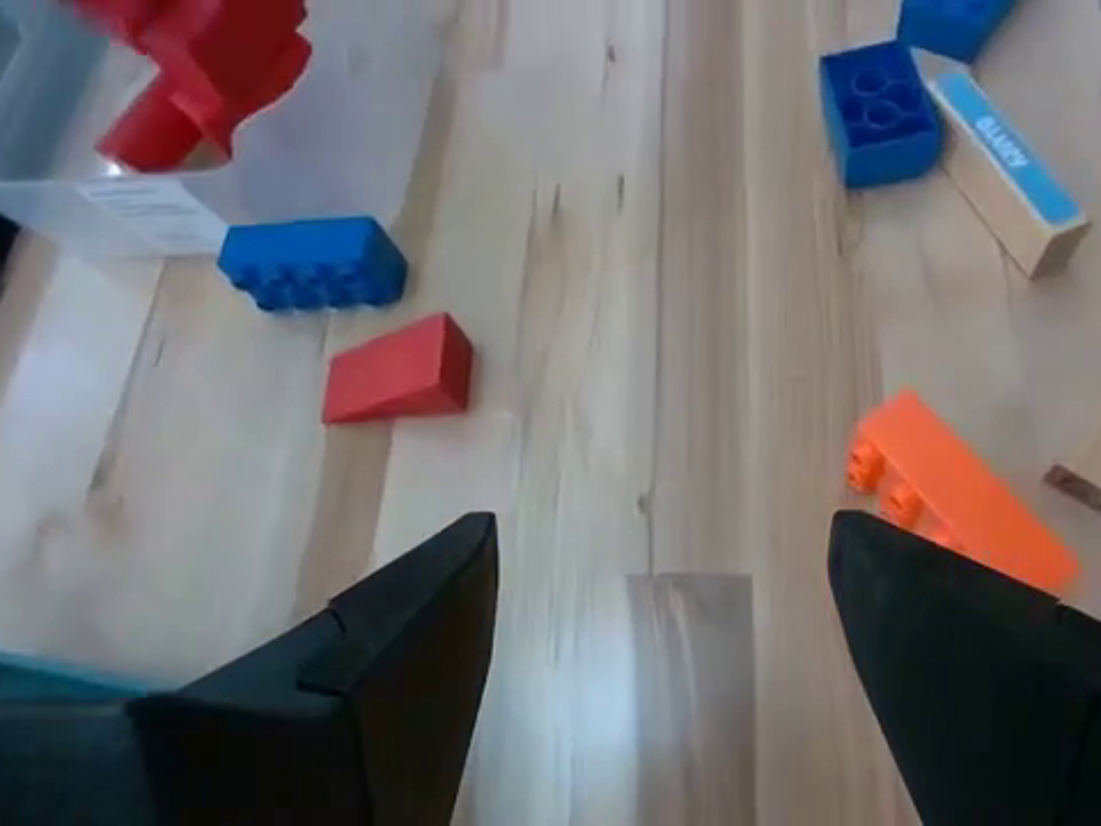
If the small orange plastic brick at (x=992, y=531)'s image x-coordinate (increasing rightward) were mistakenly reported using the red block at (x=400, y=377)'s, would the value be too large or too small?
too small

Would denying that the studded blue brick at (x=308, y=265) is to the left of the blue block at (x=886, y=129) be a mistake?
yes

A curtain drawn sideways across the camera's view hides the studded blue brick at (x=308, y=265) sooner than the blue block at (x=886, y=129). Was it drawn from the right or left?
left

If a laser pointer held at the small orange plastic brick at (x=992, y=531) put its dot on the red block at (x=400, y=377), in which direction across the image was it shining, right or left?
left

